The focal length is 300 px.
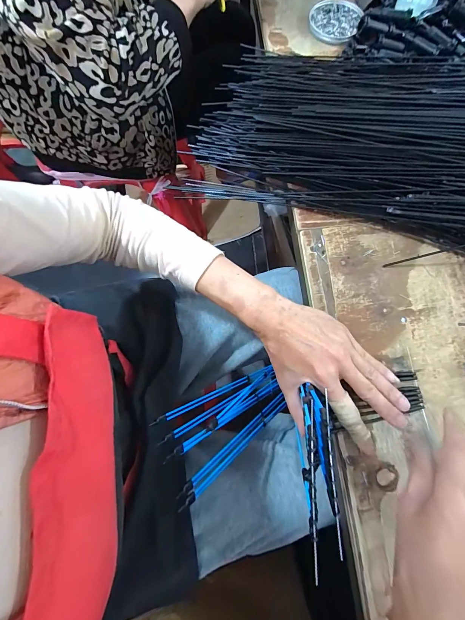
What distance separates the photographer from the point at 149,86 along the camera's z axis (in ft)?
1.328

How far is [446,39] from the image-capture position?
0.356 meters

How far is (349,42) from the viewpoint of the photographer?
1.280ft

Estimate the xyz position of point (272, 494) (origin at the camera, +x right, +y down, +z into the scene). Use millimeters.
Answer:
(54, 212, 396)

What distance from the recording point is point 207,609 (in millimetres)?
556

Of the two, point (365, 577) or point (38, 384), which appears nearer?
point (38, 384)

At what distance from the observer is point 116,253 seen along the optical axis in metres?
0.365

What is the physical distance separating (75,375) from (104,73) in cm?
37.9

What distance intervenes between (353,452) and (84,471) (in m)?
0.244

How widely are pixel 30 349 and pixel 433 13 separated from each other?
67.6cm

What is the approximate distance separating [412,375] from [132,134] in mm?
639

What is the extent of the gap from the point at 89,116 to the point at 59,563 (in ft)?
2.033

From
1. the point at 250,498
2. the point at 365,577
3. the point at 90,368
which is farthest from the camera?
the point at 250,498

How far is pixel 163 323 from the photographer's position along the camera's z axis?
0.452 meters

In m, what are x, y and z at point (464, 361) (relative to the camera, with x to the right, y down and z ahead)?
(0.265, 0.051, 0.326)

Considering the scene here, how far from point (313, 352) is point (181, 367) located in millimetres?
213

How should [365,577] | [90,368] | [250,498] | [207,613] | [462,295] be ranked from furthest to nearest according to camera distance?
[207,613], [250,498], [462,295], [365,577], [90,368]

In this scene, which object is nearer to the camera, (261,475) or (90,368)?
(90,368)

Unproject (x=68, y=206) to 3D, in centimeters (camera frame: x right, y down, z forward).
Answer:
(-16.1, -11.0, 29.9)

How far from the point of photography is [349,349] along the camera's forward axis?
309 mm

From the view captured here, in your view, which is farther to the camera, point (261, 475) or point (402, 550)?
point (261, 475)

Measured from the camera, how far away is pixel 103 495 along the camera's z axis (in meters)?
0.266

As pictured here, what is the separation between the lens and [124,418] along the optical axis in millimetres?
422
